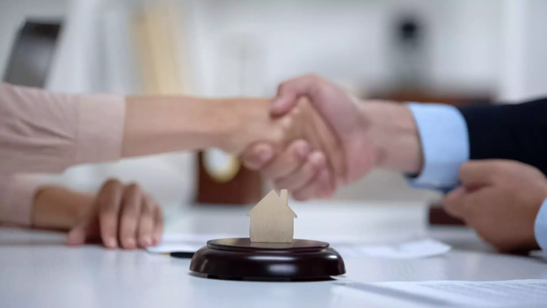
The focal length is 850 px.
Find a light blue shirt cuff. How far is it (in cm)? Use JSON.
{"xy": [440, 145], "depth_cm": 89.4}
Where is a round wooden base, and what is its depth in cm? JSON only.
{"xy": [267, 260], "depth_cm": 54.0}
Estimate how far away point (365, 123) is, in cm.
94.8
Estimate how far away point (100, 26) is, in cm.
121.2
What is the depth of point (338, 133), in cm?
96.9
